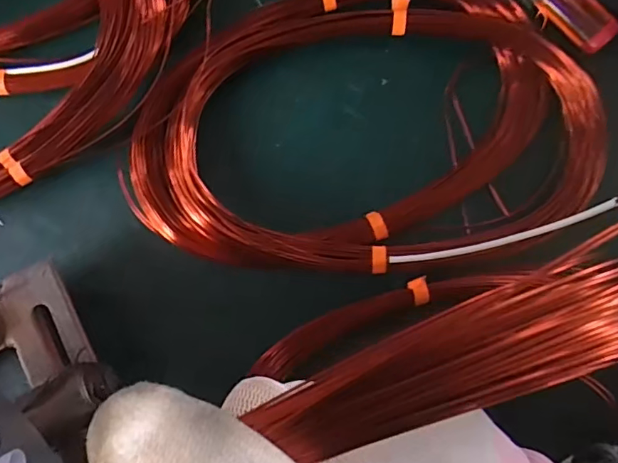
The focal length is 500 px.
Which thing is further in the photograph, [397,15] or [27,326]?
[397,15]

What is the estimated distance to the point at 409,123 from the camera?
10.28 inches

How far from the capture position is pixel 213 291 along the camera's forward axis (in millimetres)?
265

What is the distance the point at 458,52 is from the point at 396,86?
0.112 ft

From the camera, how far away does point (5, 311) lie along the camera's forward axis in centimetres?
22.2

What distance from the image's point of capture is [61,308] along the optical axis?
0.731ft

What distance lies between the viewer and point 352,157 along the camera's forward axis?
26.2 centimetres

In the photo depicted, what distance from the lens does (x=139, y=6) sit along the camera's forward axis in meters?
0.240

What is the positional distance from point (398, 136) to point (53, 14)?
0.661 ft

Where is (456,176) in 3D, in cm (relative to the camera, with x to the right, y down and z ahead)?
(7.4, -2.8, 25.3)

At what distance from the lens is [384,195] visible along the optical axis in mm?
257

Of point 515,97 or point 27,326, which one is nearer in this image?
point 27,326

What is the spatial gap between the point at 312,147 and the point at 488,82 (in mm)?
94

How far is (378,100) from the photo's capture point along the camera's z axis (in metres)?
0.263

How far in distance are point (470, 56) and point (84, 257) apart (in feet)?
0.731

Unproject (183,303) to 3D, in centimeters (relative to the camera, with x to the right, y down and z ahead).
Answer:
(-6.6, 3.8, 26.4)

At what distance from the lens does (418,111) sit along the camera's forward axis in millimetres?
261

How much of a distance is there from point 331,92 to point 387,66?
3.2 centimetres

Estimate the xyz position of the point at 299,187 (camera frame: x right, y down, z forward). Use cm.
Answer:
(-0.5, -2.3, 25.9)

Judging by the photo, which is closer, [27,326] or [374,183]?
[27,326]
